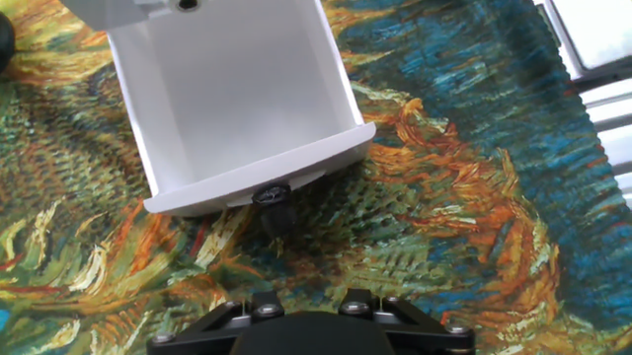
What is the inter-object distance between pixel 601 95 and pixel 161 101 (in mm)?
388

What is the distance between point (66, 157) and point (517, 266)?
408 mm

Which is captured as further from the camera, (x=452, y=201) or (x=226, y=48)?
(x=226, y=48)

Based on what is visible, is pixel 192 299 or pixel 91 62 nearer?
pixel 192 299

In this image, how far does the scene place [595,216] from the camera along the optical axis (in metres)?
0.382

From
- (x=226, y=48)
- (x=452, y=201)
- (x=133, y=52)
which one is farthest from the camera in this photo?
(x=226, y=48)

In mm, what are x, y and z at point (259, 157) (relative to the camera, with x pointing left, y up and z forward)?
(54, 14, 399)

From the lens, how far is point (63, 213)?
40.0cm

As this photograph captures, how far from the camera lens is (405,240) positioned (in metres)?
0.385

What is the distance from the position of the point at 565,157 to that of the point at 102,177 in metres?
0.411

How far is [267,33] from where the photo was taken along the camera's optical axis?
41.5cm

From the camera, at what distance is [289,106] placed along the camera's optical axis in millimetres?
405

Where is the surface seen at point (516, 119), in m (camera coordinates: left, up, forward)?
(-0.176, 0.047, 0.399)

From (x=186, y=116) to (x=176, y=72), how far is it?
43 millimetres

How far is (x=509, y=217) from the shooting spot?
38.4 cm

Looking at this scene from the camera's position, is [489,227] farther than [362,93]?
No

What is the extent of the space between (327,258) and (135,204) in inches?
6.95

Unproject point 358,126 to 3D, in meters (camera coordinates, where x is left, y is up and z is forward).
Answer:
(-0.028, 0.033, 0.316)

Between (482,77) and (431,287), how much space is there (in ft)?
0.634

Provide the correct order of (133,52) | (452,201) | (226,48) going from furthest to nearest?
(226,48) > (452,201) > (133,52)

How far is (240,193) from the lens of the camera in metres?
0.326

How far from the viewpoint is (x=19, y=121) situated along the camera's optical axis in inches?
16.40

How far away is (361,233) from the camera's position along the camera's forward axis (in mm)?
387
